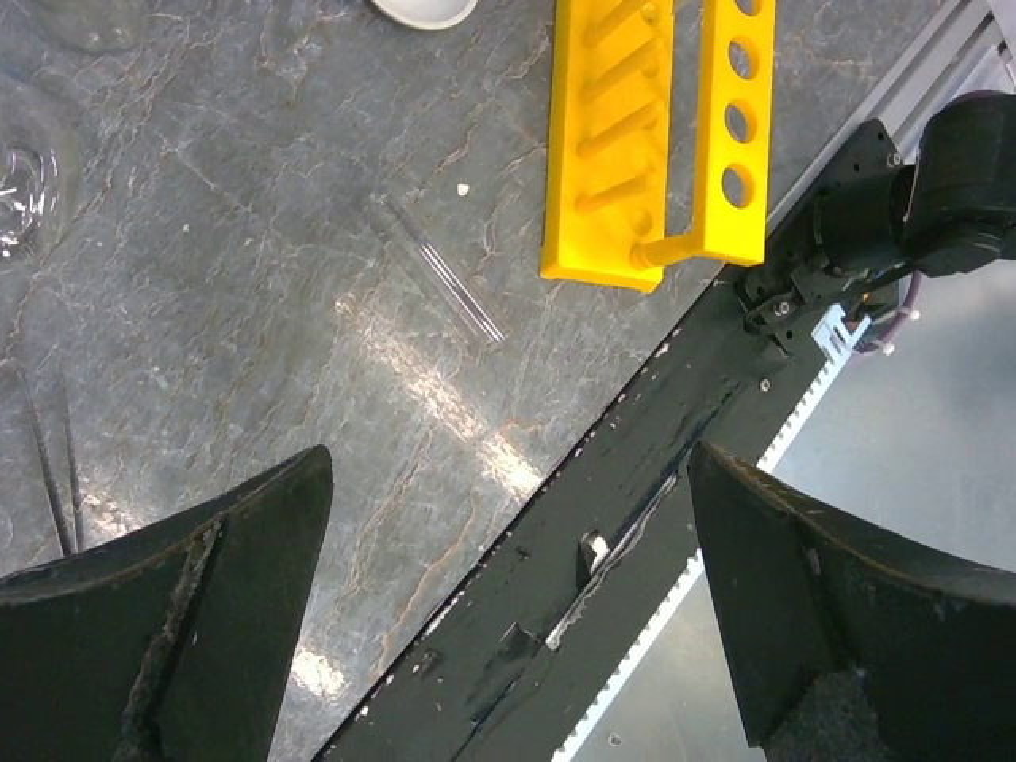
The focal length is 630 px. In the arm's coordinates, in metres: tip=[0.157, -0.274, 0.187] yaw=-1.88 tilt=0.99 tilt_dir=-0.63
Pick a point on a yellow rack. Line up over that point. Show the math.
Yellow rack: at (605, 238)
Where the gripper would land: (359, 432)
Offset right in the picture ≈ 0.135 m
Offset up in the picture ≈ 0.107 m
Picture right, in the arm's axes = (cos(yaw), sin(yaw)) = (cos(-1.88), sin(-1.88)) = (-0.304, -0.953)
Picture up, in the arm's axes = (-sin(yaw), cos(yaw)) = (0.953, -0.304)
Move = offset right × picture right + offset up × picture up = 0.135 × (-0.304, -0.953) + 0.107 × (0.953, -0.304) = (0.061, -0.161) m
New position = tip + move = (0.157, -0.274) + (0.061, -0.161) = (0.218, -0.435) m
Distance to move = √(0.061² + (-0.161)²) = 0.172 m
Already lined up (within 0.02 m)? 0.172 ≥ 0.02, so no
